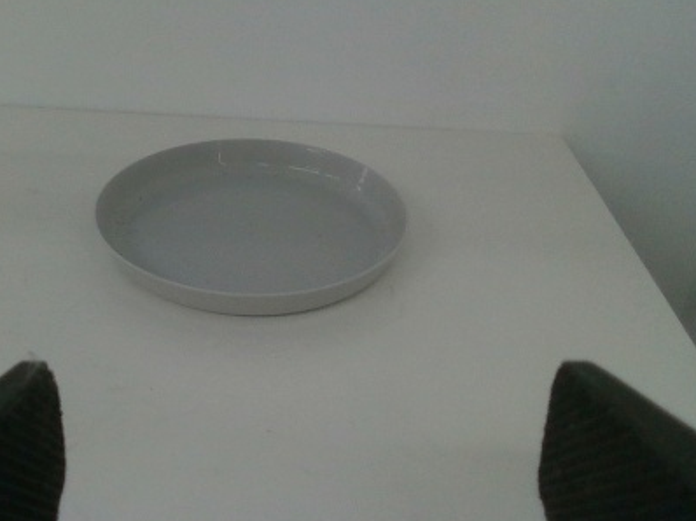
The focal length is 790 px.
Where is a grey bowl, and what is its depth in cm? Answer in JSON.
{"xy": [254, 221], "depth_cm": 48.4}
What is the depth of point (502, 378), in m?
0.37
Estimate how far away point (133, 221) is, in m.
0.48
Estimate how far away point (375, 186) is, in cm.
50.4
